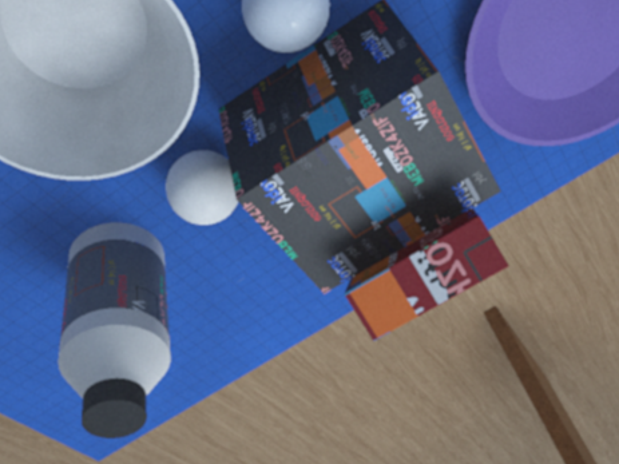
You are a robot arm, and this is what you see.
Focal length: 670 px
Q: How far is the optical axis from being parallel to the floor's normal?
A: approximately 41 deg
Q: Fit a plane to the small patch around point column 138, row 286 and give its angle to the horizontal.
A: approximately 90 deg
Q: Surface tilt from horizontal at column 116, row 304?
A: approximately 90 deg
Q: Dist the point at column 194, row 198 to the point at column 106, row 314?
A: approximately 7.3 cm
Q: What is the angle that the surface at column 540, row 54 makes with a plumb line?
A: approximately 90 deg
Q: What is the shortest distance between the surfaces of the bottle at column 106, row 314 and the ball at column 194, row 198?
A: approximately 3.4 cm
